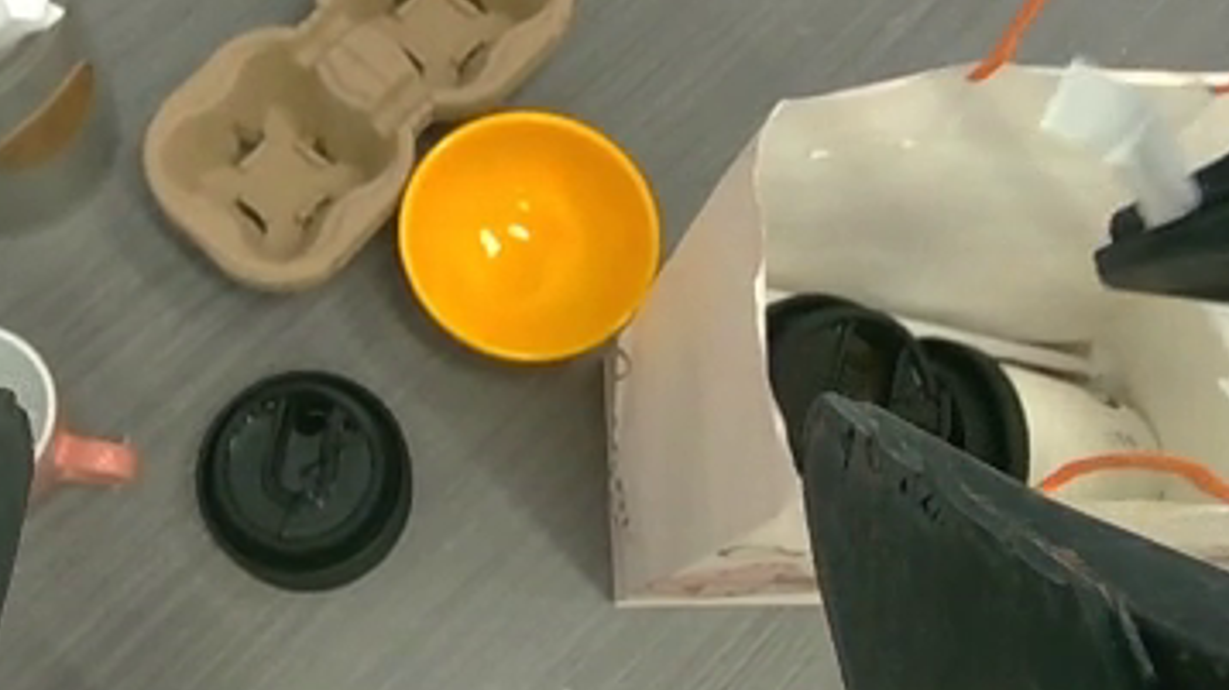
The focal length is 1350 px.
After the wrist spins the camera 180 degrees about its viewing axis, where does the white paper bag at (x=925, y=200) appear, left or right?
Left.
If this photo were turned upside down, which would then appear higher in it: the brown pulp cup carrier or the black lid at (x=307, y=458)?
The black lid.
